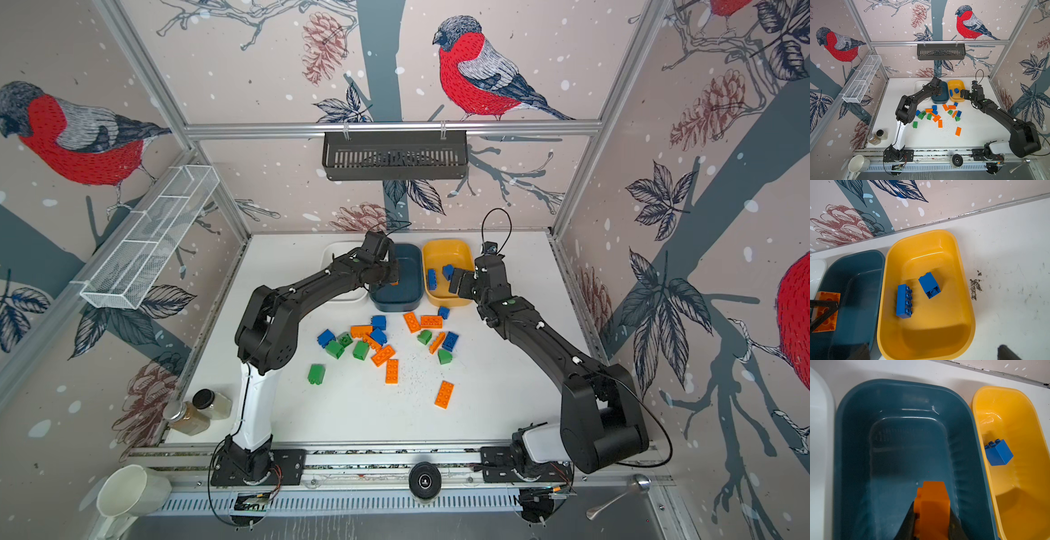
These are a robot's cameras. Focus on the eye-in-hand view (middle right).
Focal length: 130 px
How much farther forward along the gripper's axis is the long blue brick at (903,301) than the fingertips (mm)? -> 157
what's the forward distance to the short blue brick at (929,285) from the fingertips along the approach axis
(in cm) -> 17.2
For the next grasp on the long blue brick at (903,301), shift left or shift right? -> left
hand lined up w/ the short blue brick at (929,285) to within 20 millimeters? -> Nope.
